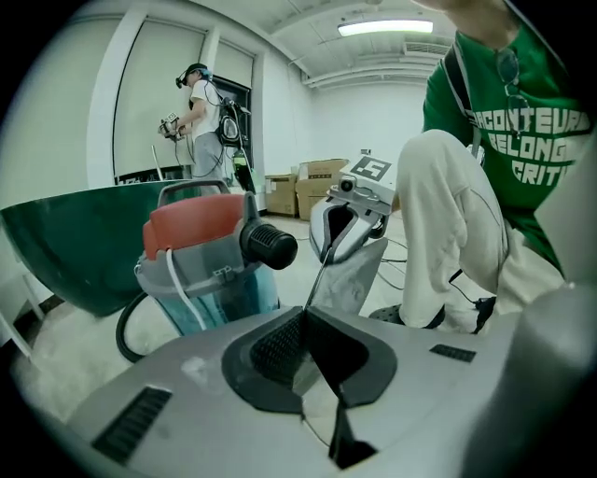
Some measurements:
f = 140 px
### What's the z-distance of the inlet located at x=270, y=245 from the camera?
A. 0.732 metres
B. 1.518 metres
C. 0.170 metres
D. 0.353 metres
C.

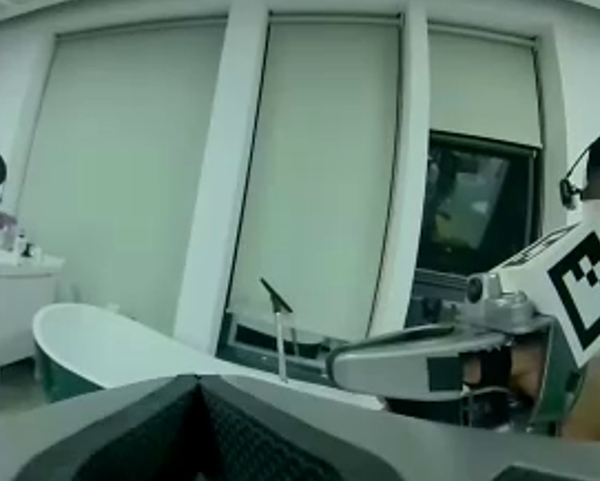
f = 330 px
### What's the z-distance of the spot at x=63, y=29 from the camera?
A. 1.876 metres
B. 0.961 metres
A.

